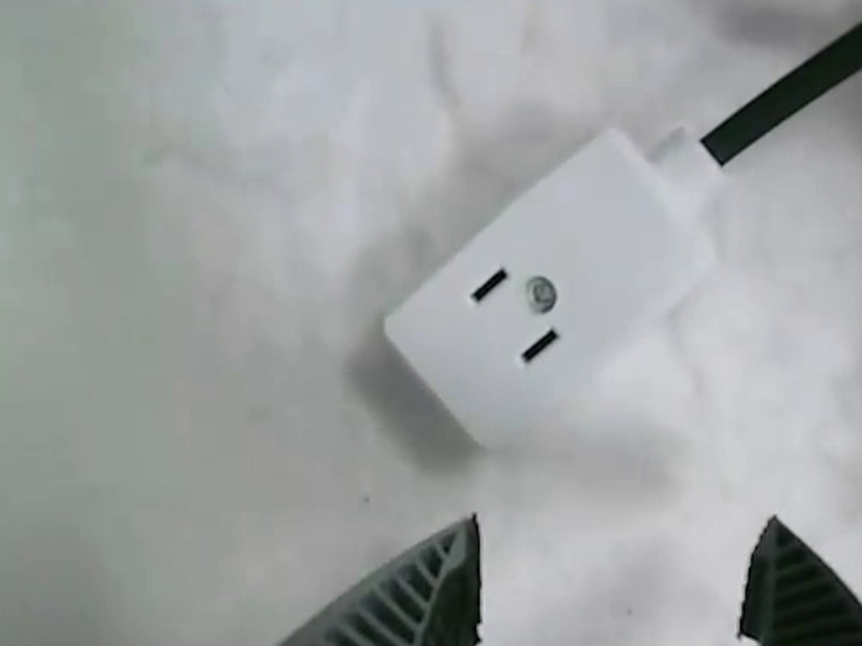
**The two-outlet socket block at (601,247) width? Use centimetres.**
2.4 cm

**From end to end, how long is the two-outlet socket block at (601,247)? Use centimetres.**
4.9 cm

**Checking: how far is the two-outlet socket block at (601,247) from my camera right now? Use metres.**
0.105 m

